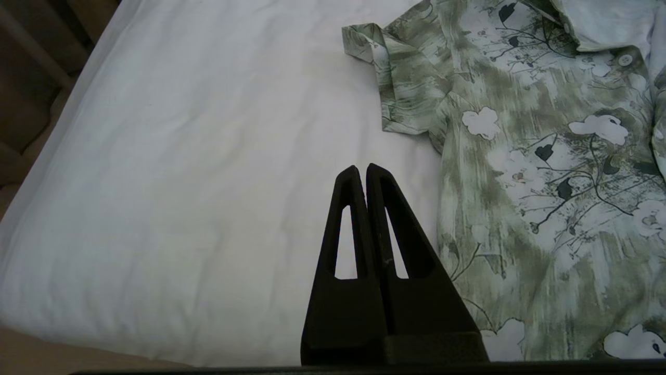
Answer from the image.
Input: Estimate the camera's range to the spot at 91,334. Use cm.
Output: Looks like 29.3 cm.
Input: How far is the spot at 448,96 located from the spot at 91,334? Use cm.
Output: That's roughly 40.2 cm.
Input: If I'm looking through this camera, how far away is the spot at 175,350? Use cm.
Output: It's roughly 28.4 cm from the lens.
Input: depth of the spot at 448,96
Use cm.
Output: Maybe 35.2 cm.
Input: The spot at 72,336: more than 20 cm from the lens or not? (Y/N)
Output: Y
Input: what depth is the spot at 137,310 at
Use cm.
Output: Estimated at 28.6 cm.
